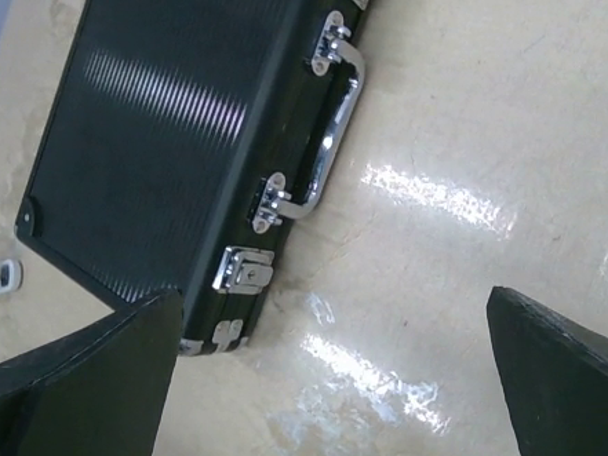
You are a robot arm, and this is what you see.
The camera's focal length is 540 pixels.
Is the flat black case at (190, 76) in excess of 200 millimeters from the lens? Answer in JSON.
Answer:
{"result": true}
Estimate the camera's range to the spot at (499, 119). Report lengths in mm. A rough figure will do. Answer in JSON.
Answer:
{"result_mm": 281}
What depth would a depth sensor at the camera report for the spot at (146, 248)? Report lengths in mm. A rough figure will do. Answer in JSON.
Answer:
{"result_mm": 331}
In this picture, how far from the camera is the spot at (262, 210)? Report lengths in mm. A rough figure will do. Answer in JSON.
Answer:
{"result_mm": 307}
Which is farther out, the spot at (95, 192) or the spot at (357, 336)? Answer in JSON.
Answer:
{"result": "spot at (95, 192)"}
